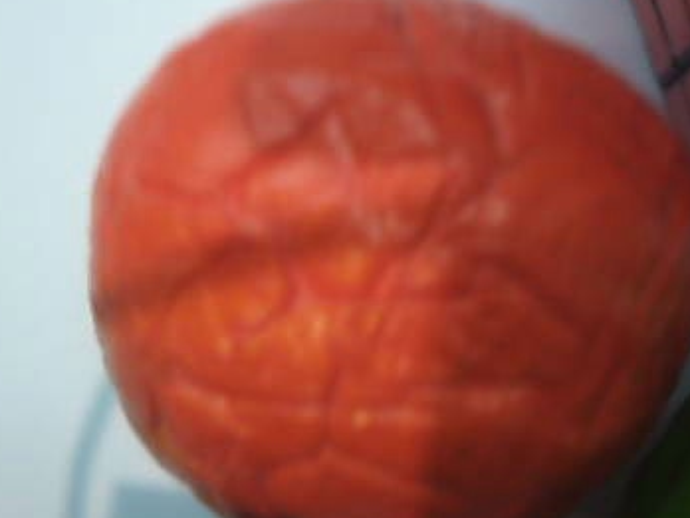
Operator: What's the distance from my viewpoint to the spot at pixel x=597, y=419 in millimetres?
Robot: Approx. 90 millimeters
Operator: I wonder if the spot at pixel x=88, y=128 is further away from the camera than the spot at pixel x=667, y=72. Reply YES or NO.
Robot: YES
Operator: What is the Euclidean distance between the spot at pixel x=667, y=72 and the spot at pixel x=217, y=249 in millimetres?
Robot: Approx. 76 millimeters
